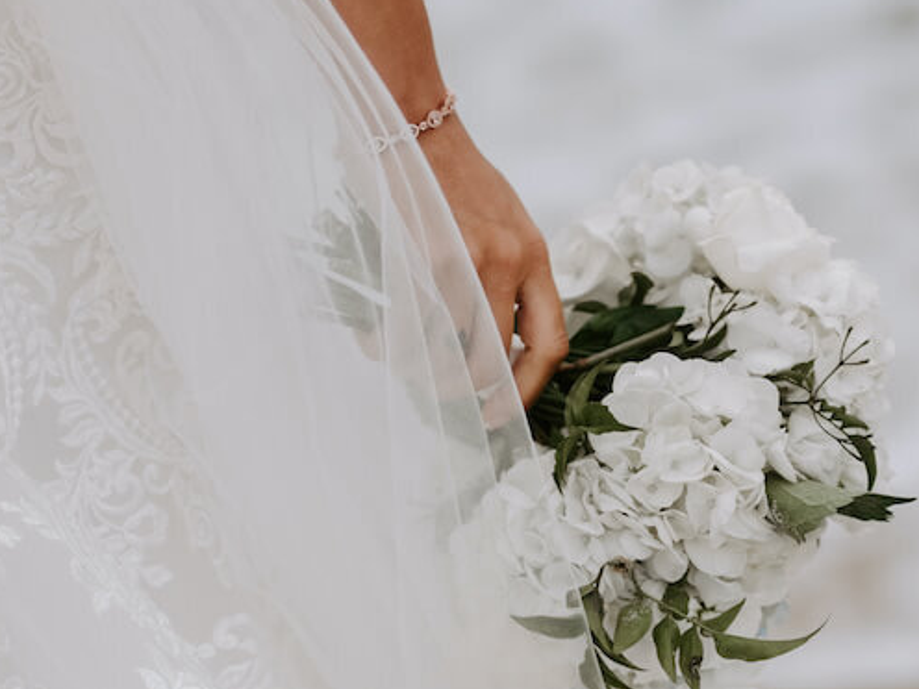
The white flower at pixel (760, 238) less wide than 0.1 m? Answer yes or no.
Yes.
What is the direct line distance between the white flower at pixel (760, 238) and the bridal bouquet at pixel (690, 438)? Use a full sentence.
The real-world distance between the white flower at pixel (760, 238) and the bridal bouquet at pixel (690, 438) is approximately 0.13 m.
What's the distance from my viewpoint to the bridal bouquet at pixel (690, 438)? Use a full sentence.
Measured from the camera, the bridal bouquet at pixel (690, 438) is 1.26 m away.
